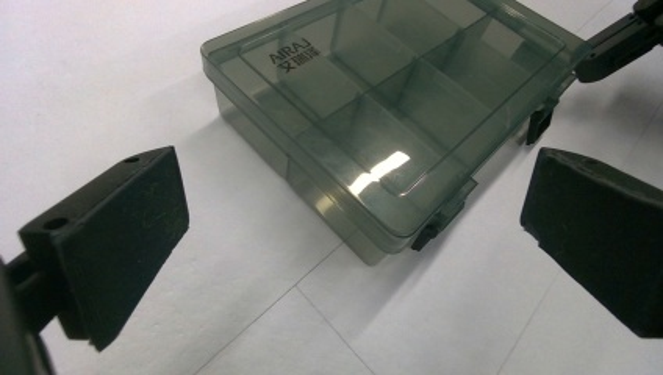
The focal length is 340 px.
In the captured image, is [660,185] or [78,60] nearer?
[78,60]

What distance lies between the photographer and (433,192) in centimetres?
14.5

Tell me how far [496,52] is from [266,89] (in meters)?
0.146

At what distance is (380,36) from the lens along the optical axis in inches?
8.04

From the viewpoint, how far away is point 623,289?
0.067 metres

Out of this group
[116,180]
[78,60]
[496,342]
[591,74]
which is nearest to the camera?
[116,180]

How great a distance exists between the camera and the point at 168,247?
8.2cm

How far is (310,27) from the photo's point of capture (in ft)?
0.673

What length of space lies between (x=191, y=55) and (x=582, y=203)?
0.748 ft

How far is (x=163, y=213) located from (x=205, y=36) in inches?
7.67

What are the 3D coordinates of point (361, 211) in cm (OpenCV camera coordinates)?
(1.2, 1.0, 13.8)

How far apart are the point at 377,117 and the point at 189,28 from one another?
160mm

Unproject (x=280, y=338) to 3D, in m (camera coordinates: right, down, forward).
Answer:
(-0.022, 0.065, 0.147)

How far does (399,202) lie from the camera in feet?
0.460

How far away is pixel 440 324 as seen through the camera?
16.1cm

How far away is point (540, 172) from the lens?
8.3cm

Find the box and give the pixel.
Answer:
[391,102]

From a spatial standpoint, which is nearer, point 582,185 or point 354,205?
point 582,185
